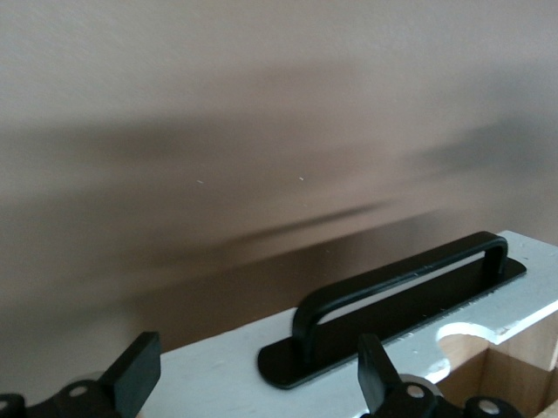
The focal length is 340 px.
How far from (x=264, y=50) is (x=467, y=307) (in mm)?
245

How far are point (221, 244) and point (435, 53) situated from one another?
0.299 metres

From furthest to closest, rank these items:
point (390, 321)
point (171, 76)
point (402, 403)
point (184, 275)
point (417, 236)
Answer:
point (417, 236), point (184, 275), point (171, 76), point (390, 321), point (402, 403)

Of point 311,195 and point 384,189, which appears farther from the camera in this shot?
point 384,189

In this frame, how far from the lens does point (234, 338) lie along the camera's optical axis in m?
0.208

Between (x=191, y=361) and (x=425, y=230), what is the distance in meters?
0.354

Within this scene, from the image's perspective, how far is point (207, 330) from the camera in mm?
329

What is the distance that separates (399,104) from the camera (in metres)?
0.354

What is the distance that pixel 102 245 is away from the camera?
0.257 metres

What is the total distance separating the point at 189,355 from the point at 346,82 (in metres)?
0.264

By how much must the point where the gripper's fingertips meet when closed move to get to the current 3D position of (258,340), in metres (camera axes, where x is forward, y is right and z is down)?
(0.043, -0.004, 0.016)

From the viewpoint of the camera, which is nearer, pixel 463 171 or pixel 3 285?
pixel 3 285

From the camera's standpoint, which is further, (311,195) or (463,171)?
(463,171)

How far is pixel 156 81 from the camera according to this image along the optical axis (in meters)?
0.238

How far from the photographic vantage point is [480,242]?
8.94 inches

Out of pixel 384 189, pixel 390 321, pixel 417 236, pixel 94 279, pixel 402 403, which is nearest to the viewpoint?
pixel 402 403

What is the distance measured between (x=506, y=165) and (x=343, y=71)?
13.00 inches

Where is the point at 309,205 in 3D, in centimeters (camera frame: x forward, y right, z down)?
(34.0, 2.7, -0.7)

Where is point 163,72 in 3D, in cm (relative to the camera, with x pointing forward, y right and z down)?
(23.9, -8.4, -10.0)

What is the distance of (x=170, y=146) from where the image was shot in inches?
10.14

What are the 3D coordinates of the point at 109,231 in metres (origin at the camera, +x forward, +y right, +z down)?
(0.256, -0.131, 0.014)

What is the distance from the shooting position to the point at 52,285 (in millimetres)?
248

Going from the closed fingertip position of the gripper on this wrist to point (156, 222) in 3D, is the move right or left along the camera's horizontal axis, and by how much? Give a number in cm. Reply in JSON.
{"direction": "left", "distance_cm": 9.1}

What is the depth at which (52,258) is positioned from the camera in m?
0.242

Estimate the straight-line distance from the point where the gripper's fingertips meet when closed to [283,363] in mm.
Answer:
35

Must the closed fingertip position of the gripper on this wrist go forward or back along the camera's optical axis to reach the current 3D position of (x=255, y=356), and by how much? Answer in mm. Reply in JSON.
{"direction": "forward", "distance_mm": 32}

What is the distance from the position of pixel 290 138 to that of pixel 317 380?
7.91 inches
